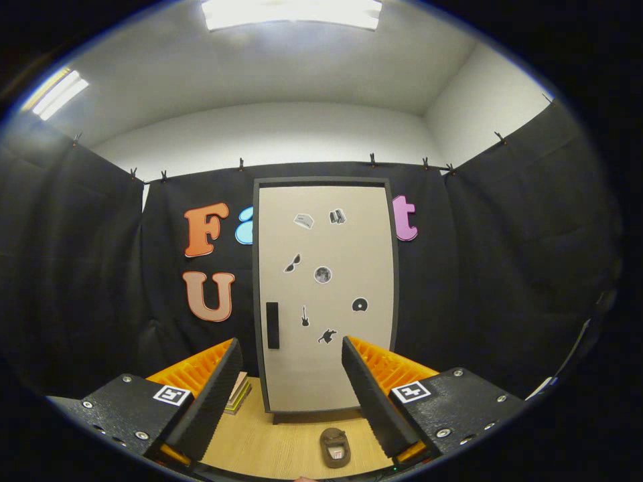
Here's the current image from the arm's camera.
Checking the shoe cabinet at (325, 294) against the spot at pixel (156, 233), the farther from the camera turns out to be the spot at pixel (156, 233).
The distance from the camera to the spot at pixel (451, 192) is 1205 millimetres.
The estimated depth of the dark vertical handle at (272, 325) from the camera is 481 millimetres.
Measured from the camera, the spot at pixel (333, 182) is 581 millimetres away.
Comparing the spot at pixel (321, 139) with the spot at pixel (282, 289), the object at greater depth is the spot at pixel (321, 139).
